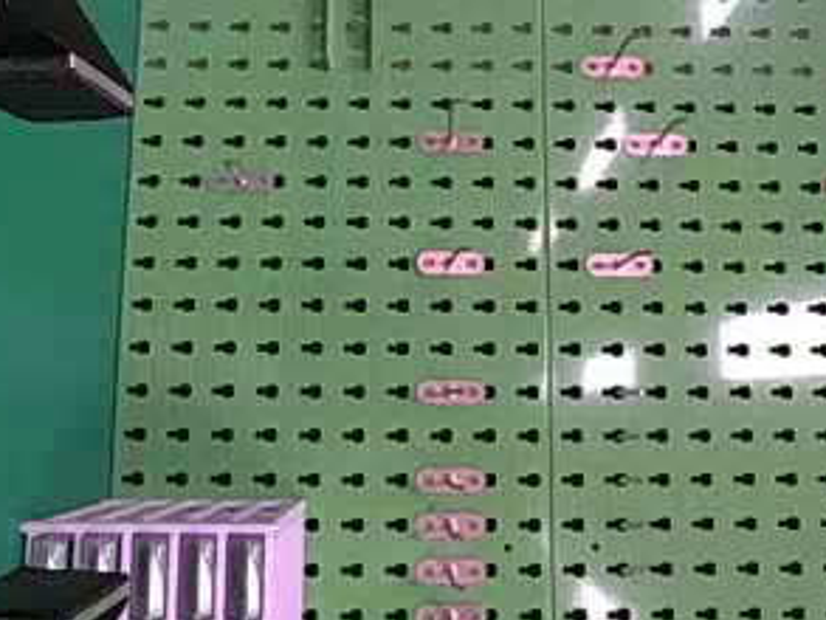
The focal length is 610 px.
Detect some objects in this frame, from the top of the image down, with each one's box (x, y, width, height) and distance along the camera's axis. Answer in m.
- pink pegboard hook: [581, 56, 70, 23], 0.751 m
- pink pegboard hook: [420, 132, 65, 23], 0.739 m
- pink pegboard hook: [623, 132, 68, 26], 0.740 m
- pink pegboard hook: [417, 248, 71, 31], 0.718 m
- pink pegboard hook: [586, 251, 71, 28], 0.722 m
- pink pegboard hook: [417, 380, 68, 26], 0.706 m
- pink pegboard hook: [414, 468, 74, 28], 0.695 m
- pink pegboard hook: [417, 513, 74, 28], 0.690 m
- pink pegboard hook: [414, 558, 77, 31], 0.682 m

